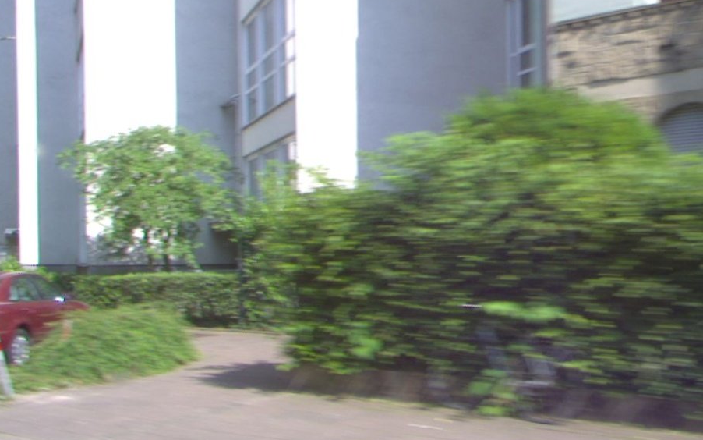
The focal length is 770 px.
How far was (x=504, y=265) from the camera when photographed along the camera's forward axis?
22.6 feet

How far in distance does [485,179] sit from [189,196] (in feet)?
45.3

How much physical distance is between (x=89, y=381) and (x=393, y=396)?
4.44 meters

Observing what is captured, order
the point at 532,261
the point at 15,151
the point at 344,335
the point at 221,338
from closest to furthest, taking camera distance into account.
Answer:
the point at 532,261 → the point at 344,335 → the point at 221,338 → the point at 15,151

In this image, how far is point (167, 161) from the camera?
66.5ft

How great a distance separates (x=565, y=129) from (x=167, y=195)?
13684mm

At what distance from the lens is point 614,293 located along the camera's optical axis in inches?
243

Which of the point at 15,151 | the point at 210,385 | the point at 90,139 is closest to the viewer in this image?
the point at 210,385

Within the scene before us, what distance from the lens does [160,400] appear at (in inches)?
343

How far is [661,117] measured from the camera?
11.9m

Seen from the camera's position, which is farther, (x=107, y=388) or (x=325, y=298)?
(x=107, y=388)

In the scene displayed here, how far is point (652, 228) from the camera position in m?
5.88

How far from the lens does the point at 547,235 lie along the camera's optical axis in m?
6.42

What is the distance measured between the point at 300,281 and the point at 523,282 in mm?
2826

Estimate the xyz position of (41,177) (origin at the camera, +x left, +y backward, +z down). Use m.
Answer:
(10.00, -28.11, -1.28)

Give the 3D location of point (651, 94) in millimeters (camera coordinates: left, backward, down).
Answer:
(-4884, -11970, -1994)

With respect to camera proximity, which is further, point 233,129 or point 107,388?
point 233,129

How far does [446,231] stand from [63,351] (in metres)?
5.72

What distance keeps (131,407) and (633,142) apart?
5.95 meters

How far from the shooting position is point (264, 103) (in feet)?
70.2

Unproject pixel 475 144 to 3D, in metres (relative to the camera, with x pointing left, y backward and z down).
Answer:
(-1.36, -8.34, -0.79)

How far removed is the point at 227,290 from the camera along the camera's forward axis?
16982 mm
